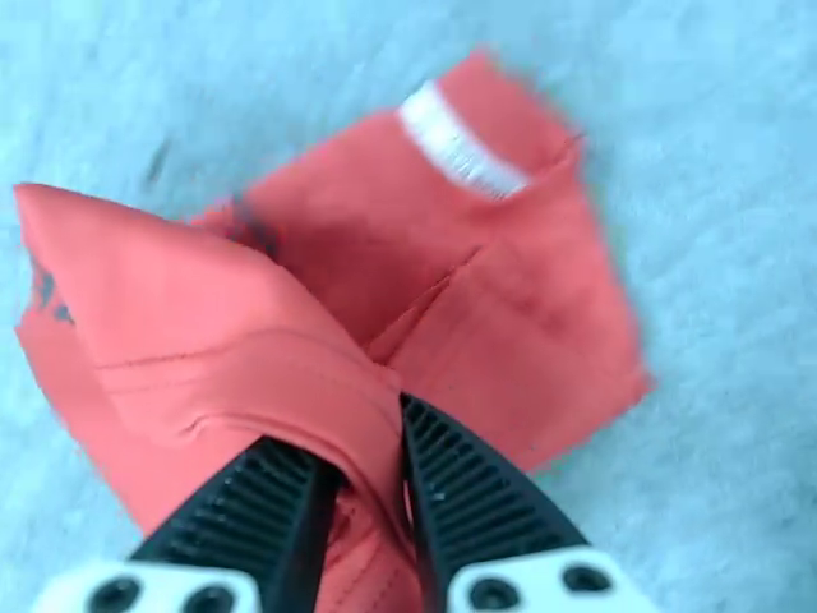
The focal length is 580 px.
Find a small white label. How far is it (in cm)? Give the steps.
Pixel: (453, 141)
Edge pixels: (409, 98), (504, 196)
Size in pixels = sqrt((504 - 409)^2 + (196 - 98)^2) = 136 px
True size: about 5.0 cm
Depth = focal length * true size / size in pixels = 580 * 5.0 / 136 = 21.3 cm
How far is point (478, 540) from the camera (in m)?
0.084
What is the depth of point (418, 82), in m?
0.218
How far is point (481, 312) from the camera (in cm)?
19.6
